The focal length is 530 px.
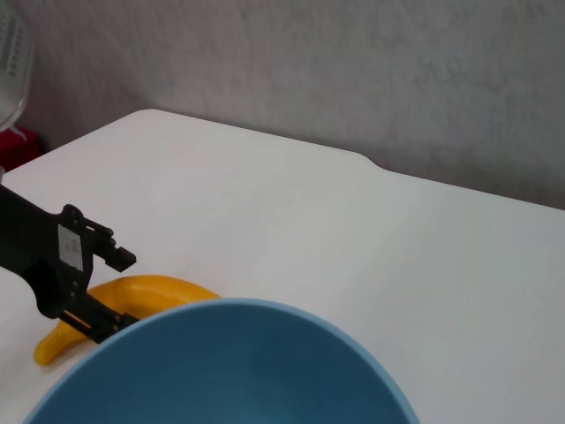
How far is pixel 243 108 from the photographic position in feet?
2.476

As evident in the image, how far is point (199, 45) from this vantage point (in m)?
0.746

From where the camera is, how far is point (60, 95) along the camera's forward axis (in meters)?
1.056

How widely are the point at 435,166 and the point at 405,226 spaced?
0.425ft

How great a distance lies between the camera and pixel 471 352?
374mm

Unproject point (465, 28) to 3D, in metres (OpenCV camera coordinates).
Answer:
(0.169, -0.176, 0.514)

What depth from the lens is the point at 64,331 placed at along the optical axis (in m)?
0.406

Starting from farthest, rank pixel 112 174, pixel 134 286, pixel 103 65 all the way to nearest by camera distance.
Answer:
pixel 103 65
pixel 112 174
pixel 134 286

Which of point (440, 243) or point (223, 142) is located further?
point (223, 142)

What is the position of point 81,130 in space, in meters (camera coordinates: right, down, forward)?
(-0.413, -0.166, 1.076)

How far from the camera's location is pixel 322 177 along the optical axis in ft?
1.990

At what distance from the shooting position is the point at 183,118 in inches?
31.71

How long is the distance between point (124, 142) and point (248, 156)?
19.7 centimetres

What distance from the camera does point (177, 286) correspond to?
1.349 feet

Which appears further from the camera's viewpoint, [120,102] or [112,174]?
[120,102]

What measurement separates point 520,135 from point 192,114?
0.489m

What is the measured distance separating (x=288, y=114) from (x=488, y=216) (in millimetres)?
307

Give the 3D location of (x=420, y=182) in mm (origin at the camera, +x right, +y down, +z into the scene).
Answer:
(142, -33, 575)

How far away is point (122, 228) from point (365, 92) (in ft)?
1.015

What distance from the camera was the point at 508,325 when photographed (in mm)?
391

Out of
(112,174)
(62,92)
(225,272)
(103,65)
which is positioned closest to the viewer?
(225,272)

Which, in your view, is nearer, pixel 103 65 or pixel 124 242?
pixel 124 242

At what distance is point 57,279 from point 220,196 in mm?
284
